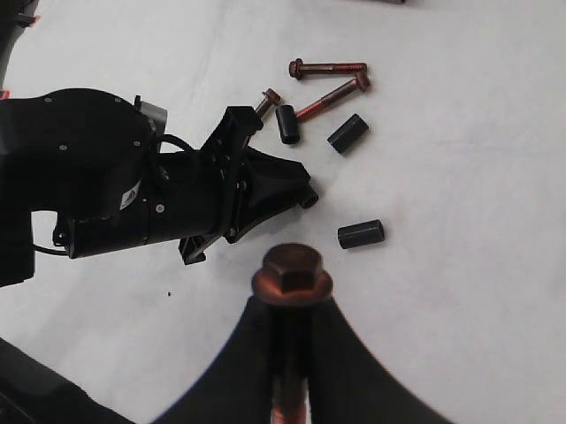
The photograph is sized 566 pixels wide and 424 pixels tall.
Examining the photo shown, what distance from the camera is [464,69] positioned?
351mm

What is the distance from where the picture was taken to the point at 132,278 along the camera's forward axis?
0.450m

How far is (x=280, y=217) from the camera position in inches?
15.40

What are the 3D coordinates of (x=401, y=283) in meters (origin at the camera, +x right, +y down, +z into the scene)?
(0.087, 0.067, 0.332)

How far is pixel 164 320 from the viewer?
0.419 meters

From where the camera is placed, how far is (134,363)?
421mm

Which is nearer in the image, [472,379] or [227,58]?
[472,379]

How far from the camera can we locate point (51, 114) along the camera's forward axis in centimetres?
21.5

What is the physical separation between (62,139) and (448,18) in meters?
0.311

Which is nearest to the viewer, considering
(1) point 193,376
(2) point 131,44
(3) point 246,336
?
(3) point 246,336

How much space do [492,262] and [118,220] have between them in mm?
250

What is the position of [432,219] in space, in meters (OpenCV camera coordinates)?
(0.110, 0.019, 0.334)

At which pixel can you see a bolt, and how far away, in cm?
(292, 275), 9.1 cm

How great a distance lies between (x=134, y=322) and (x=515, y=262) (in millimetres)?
342

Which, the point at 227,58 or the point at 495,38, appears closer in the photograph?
the point at 495,38

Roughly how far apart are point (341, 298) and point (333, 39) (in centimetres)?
23.6

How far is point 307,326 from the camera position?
3.78 inches

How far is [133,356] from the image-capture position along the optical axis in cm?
42.4
